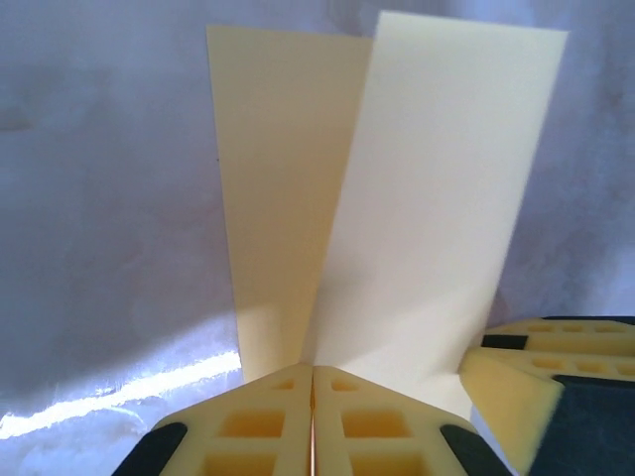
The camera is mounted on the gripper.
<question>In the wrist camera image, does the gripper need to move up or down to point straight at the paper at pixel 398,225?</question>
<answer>up</answer>
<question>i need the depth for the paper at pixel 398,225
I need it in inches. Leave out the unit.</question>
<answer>5.2</answer>
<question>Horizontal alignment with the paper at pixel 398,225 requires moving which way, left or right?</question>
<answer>right</answer>
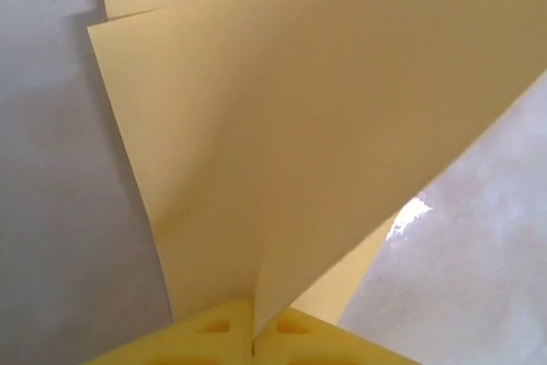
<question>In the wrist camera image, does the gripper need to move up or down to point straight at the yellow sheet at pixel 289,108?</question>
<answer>up</answer>
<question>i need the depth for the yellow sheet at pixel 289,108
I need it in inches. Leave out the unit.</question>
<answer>3.6</answer>
